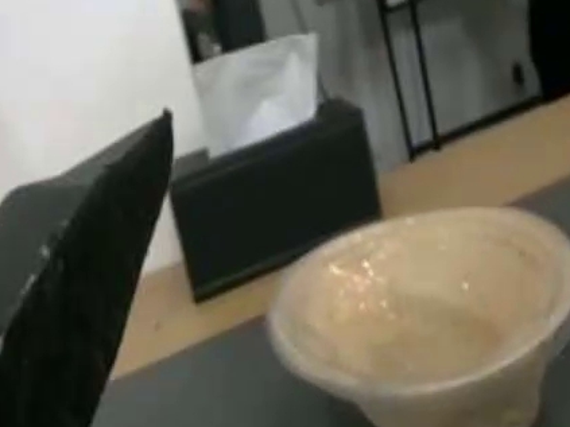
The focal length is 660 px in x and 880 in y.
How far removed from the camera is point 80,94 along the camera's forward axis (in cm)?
78.6

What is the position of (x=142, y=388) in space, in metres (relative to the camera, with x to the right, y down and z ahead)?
(-0.111, 0.104, 0.553)

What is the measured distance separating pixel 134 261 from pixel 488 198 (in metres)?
0.57

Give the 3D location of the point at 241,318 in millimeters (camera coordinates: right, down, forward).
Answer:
(-36, 70, 609)

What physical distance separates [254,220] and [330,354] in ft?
0.98

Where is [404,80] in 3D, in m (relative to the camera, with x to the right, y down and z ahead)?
(0.570, -0.472, 3.015)

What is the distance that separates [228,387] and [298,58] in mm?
297

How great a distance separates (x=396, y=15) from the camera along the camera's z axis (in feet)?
9.73

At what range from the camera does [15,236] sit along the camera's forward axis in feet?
0.32

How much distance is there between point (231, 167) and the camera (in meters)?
0.65

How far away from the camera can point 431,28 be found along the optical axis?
3071 mm

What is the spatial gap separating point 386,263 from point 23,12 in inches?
20.47

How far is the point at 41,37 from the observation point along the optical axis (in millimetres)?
770

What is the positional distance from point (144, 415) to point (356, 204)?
10.52 inches

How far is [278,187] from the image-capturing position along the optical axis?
0.66m

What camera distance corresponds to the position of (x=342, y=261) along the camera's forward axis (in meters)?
0.44

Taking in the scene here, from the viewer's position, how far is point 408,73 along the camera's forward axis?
3022 millimetres
